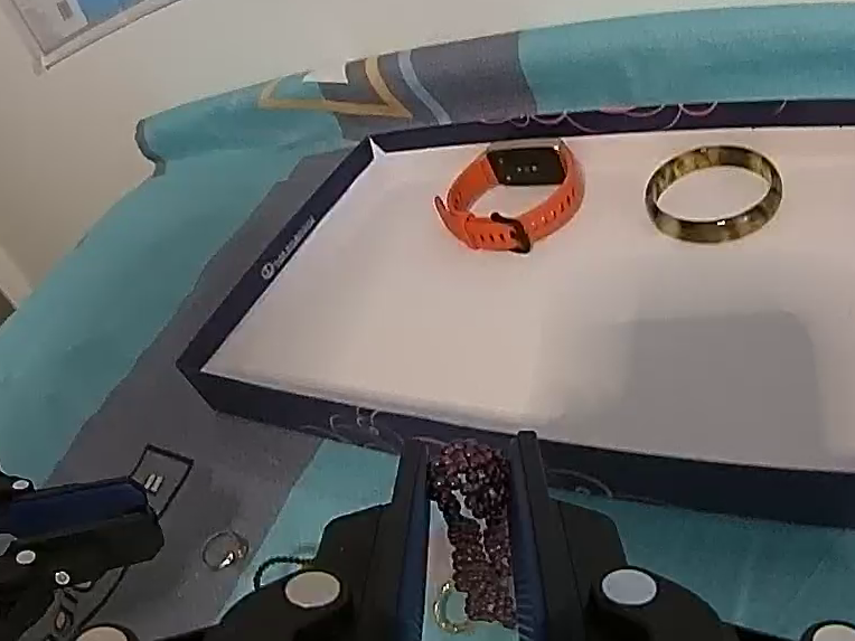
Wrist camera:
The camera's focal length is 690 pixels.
Width across the orange watch, please. (in cm) -> around 6.9 centimeters
